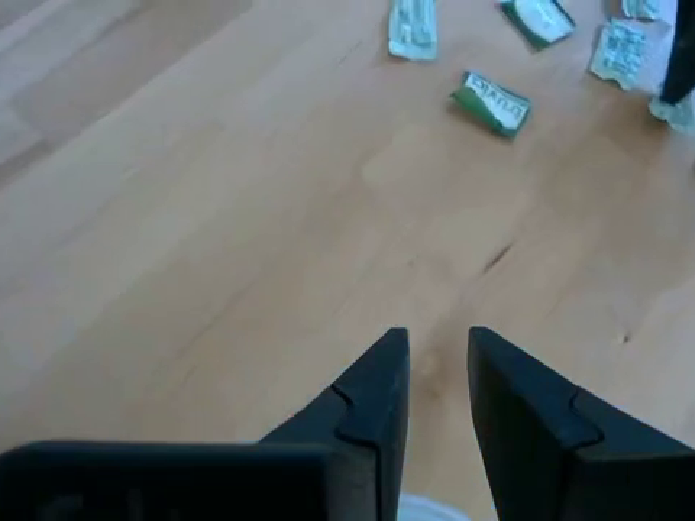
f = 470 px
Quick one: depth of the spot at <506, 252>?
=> 27.9 centimeters or so.
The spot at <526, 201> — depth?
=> About 29.1 centimeters from the camera.
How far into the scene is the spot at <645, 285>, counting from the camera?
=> About 27.8 centimeters.
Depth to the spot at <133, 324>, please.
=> It's about 25.1 centimeters away.
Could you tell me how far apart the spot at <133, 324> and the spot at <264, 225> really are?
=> That's roughly 8.7 centimeters.
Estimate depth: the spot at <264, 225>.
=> Around 27.4 centimeters.
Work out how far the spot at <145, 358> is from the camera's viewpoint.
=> 24.6 centimeters or so.
